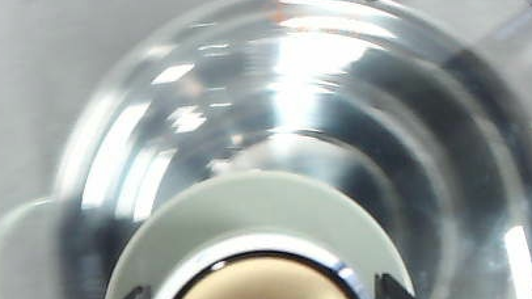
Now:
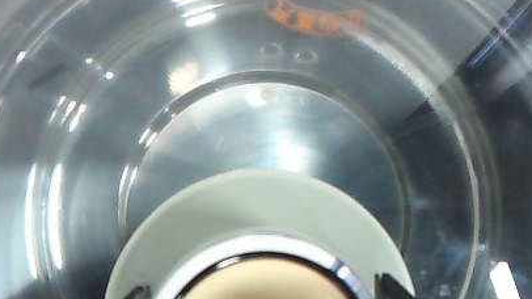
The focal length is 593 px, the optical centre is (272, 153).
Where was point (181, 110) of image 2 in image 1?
[248, 150]
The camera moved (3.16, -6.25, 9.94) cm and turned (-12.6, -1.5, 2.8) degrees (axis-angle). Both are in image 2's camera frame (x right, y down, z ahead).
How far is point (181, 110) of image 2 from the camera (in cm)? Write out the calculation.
In image 1: (248, 150)
Lens distortion: small
With the camera's turn undone = (248, 150) rotated by (12.6, 1.5, -2.8) degrees = (260, 18)
Shift in y = 18 - 110 = -92 px
Pixels from centre = 18 - 153 = -135 px
Depth = (focal length * move down - pixels from centre * move ahead) / shift = (593 * (-6.25) - (-135) * 9.94) / (-92) = (-3706.25 - (-1341.9)) / (-92) = -2364.35 / (-92) = 25.7 cm
